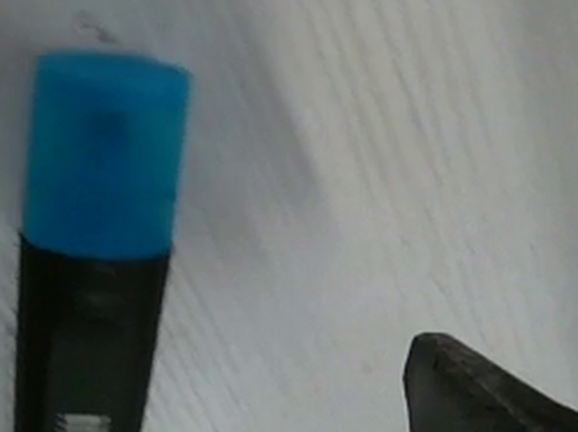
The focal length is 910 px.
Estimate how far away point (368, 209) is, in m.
0.179
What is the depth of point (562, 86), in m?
0.172
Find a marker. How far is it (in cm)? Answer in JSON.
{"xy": [109, 112], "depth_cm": 14.9}
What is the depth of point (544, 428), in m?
0.100
